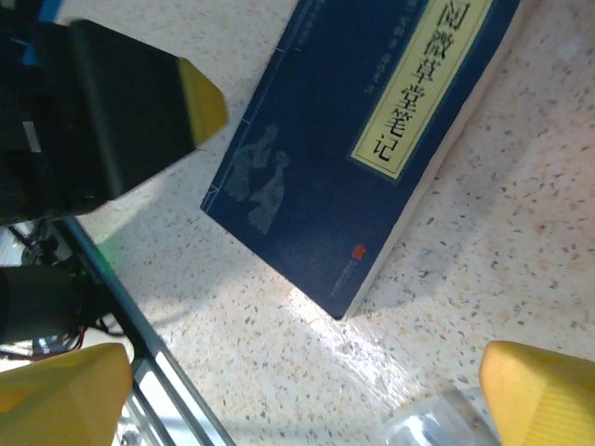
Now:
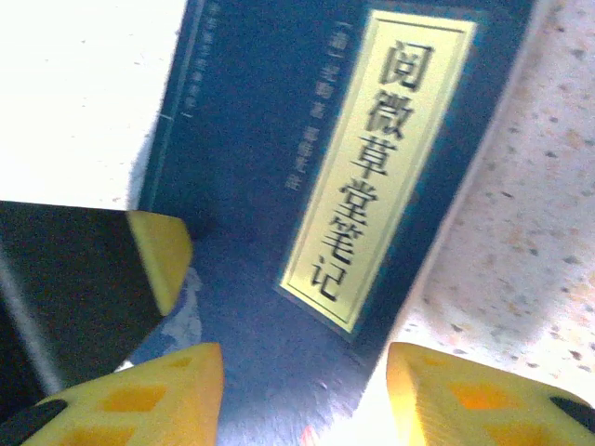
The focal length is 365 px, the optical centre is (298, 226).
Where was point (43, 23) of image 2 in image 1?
out of view
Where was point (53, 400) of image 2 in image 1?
on the gripper
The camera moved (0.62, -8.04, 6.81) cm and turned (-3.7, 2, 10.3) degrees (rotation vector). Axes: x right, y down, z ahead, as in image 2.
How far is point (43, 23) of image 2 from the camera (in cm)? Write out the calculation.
Same point in image 1: out of view, so can't triangulate
Depth by eye ~ 21.1 cm
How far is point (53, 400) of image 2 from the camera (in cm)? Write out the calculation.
Same point in image 1: it moves with the camera, so can't triangulate
Depth by eye ~ 6.5 cm
